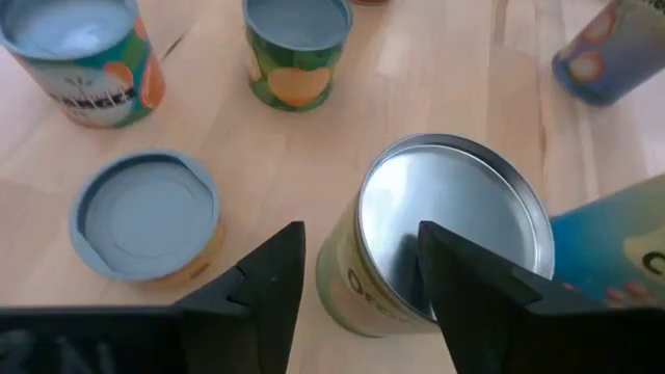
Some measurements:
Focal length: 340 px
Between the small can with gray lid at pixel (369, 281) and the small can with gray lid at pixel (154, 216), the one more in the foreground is the small can with gray lid at pixel (369, 281).
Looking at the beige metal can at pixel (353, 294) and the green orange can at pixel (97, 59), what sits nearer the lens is the beige metal can.
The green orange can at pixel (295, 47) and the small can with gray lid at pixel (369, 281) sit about 14.3cm from each other.
